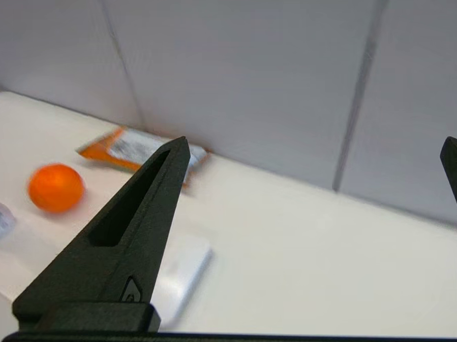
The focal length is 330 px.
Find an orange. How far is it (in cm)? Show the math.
Position in the image: (56, 186)
Endpoints: (37, 169), (73, 205)
Size in pixels = sqrt((73 - 37)^2 + (205 - 169)^2) = 51 px
Actual size ≈ 8.5 cm
Depth = focal length * actual size / size in pixels = 330 * 8.5 / 51 = 55.0 cm
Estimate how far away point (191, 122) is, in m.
0.636
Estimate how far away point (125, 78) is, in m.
0.608
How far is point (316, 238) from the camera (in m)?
0.592
